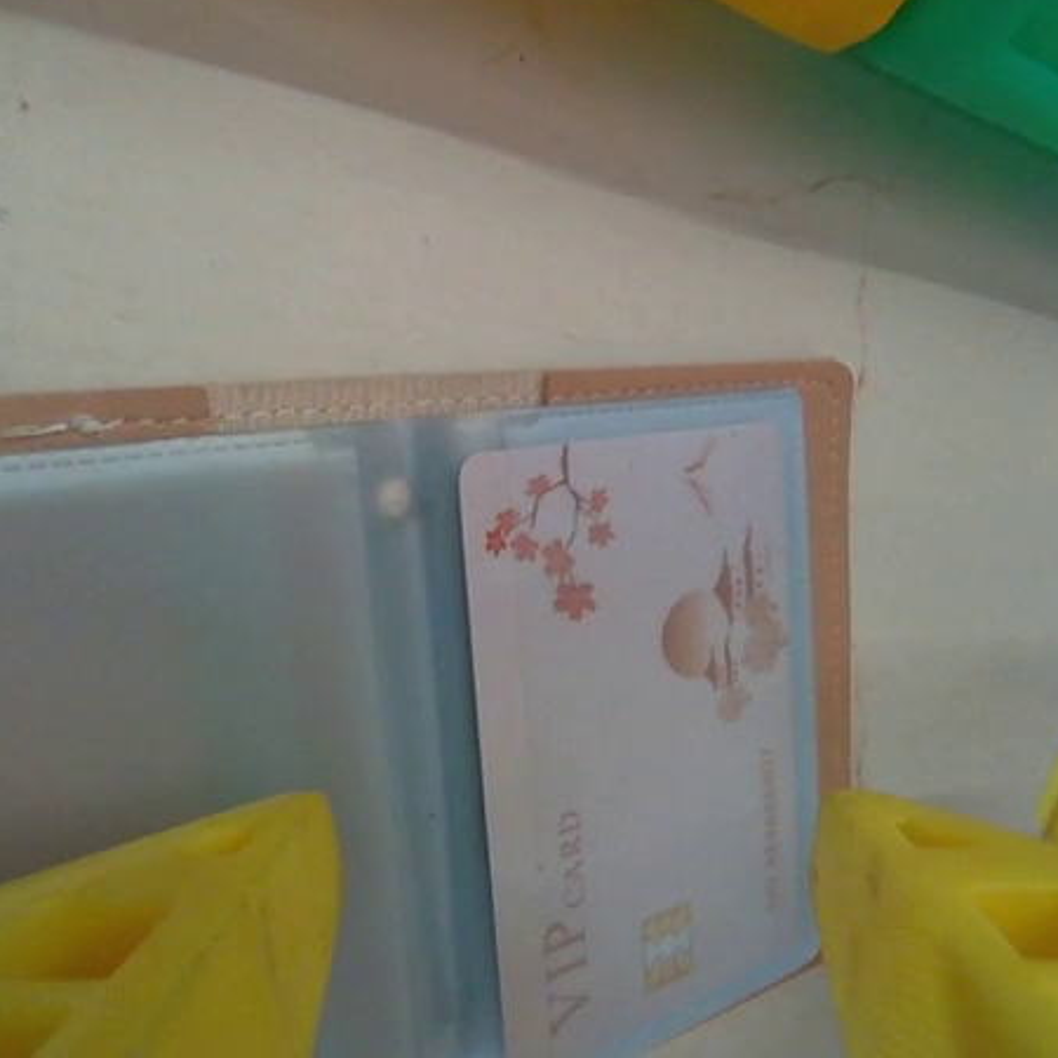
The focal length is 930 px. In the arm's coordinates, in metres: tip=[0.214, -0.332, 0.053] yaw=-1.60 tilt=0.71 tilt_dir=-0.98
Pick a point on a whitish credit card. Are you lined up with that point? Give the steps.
Whitish credit card: pixel (628, 708)
Spot straight below the gripper: (449, 761)
Offset right in the picture ≈ 0.029 m
Offset up in the picture ≈ 0.002 m
Picture right, in the arm's axes = (cos(yaw), sin(yaw)) = (cos(-1.60), sin(-1.60)) = (-0.029, -1.000)
Picture up, in the arm's axes = (-sin(yaw), cos(yaw)) = (1.000, -0.029)
Move = offset right · picture right + offset up · picture up = 0.029 · (-0.029, -1.000) + 0.002 · (1.000, -0.029) = (0.001, -0.029) m
Goal = tip + move = (0.214, -0.332) + (0.001, -0.029) = (0.215, -0.361) m
Distance to move = √(0.001² + (-0.029)²) = 0.029 m
Lined up (within 0.02 m)? 0.029 ≥ 0.02, so no
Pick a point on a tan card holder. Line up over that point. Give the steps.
Tan card holder: pixel (828, 541)
Spot straight below the gripper: (449, 761)
Offset right in the picture ≈ 0.077 m
Offset up in the picture ≈ 0.021 m
Picture right, in the arm's axes = (cos(yaw), sin(yaw)) = (cos(-1.60), sin(-1.60)) = (-0.029, -1.000)
Picture up, in the arm's axes = (-sin(yaw), cos(yaw)) = (1.000, -0.029)
Move = offset right · picture right + offset up · picture up = 0.077 · (-0.029, -1.000) + 0.021 · (1.000, -0.029) = (0.019, -0.078) m
Goal = tip + move = (0.214, -0.332) + (0.019, -0.078) = (0.233, -0.410) m
Distance to move = √(0.019² + (-0.078)²) = 0.080 m
Lined up already (within 0.02 m)? 0.080 ≥ 0.02, so no
